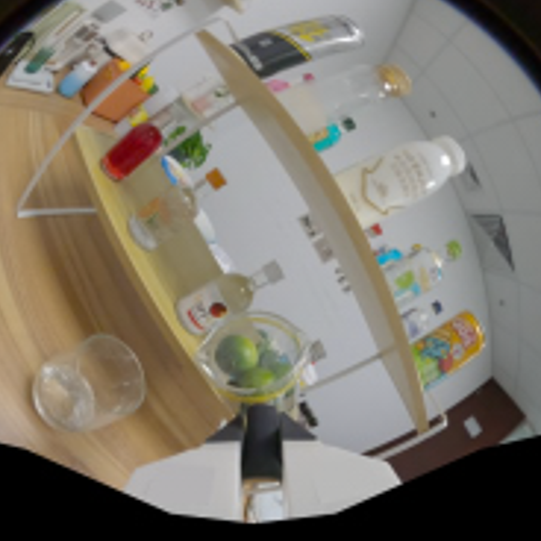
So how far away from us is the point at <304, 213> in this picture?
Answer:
I'd estimate 196 cm.
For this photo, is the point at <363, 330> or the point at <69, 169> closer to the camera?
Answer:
That's the point at <69, 169>.
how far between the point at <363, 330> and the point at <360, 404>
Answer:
The distance is about 82 cm.
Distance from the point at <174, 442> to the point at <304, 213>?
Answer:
185 cm
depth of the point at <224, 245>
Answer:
Depth: 206 cm.
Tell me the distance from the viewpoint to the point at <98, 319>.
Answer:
Depth: 30 cm.
